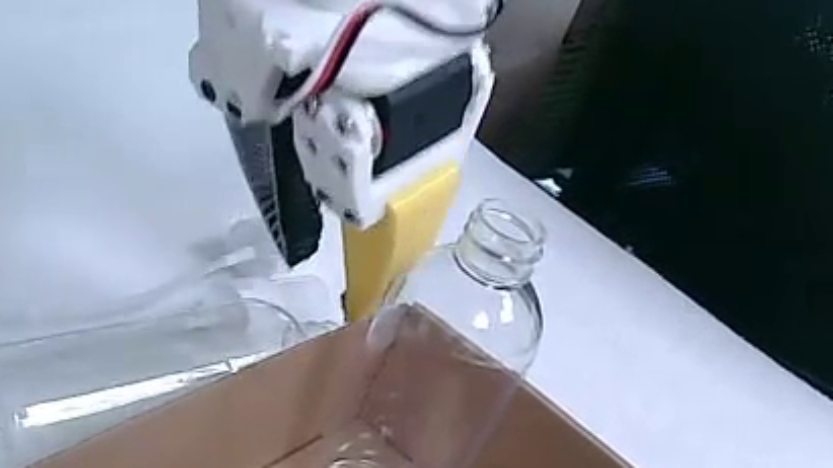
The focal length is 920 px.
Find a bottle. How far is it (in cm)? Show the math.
Pixel: (455, 331)
Endpoints: (370, 342), (502, 413)
Span in the image = sqrt((502 - 370)^2 + (413 - 342)^2) = 150 px
Real span: about 3.8 cm
Distance from the camera = focal length * real span / span in the image = 920 * 3.8 / 150 = 23.3 cm
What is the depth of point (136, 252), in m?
0.356
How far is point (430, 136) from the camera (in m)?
0.229
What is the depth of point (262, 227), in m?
0.399
